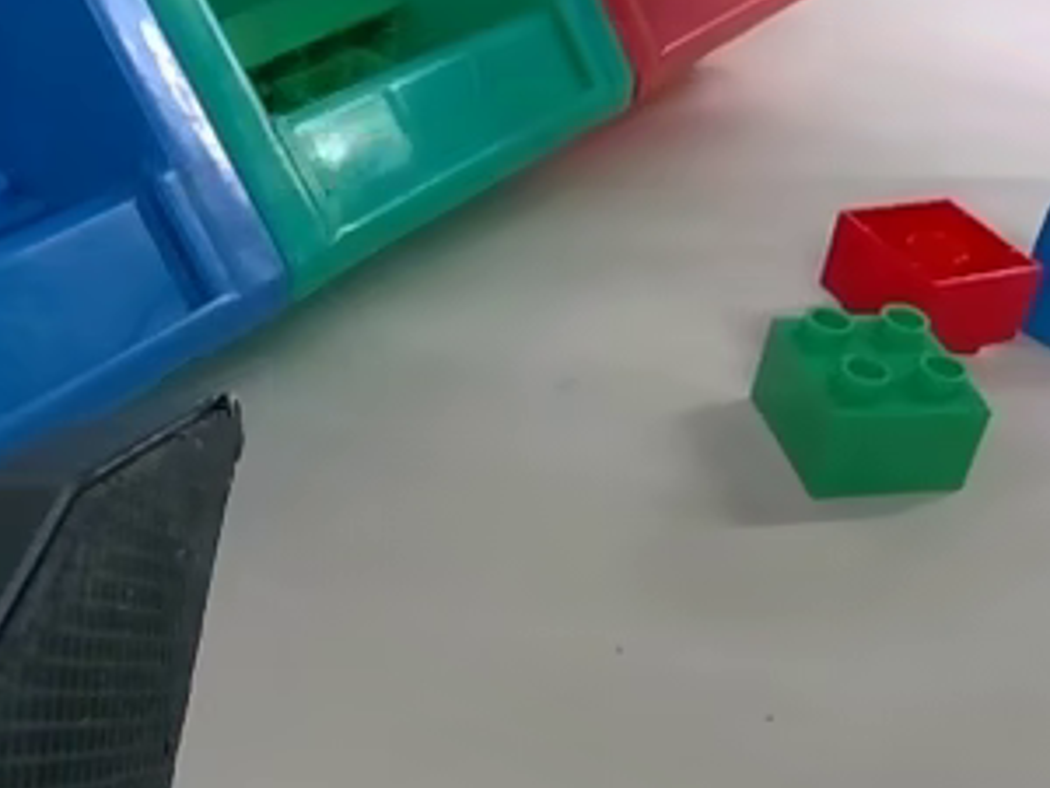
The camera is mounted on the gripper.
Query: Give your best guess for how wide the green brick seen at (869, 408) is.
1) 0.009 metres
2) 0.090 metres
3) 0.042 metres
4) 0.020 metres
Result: 3
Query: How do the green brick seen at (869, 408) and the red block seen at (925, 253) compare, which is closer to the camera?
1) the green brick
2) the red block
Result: 1
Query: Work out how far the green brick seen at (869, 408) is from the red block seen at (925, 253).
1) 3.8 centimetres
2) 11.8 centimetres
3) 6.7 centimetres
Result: 3
